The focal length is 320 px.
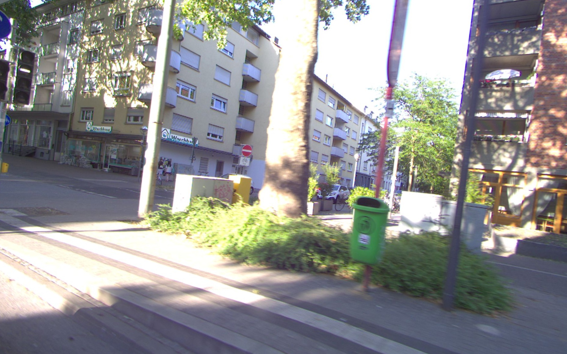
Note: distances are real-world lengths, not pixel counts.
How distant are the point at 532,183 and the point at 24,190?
23121 millimetres

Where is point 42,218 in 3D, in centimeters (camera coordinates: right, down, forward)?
(-511, 85, 679)

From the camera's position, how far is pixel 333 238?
4888 millimetres

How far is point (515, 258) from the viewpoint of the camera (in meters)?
8.57

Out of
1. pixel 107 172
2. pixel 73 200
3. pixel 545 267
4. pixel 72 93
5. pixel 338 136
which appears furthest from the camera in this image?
pixel 338 136

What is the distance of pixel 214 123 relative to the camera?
3039 centimetres

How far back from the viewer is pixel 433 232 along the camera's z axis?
19.9 ft

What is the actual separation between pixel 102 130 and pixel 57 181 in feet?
42.6

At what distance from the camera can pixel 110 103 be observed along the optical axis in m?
28.2

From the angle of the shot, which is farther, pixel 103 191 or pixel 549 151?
pixel 549 151

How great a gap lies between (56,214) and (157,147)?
2.70 meters

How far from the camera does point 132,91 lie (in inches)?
1052

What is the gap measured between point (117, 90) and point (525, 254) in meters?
29.9

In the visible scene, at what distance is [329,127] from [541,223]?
29.4m

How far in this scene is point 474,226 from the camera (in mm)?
5894

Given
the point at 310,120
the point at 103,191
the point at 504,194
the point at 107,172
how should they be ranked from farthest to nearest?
the point at 107,172 → the point at 504,194 → the point at 103,191 → the point at 310,120

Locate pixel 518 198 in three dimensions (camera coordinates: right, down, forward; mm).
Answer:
(13116, 1171, 17265)

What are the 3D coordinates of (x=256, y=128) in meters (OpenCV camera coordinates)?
(-2.91, -5.07, 34.37)

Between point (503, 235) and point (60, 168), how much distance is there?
29.4 metres

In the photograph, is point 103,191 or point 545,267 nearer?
point 545,267

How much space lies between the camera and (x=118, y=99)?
1089 inches

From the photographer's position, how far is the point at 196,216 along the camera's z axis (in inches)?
272

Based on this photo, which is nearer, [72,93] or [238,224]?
[238,224]
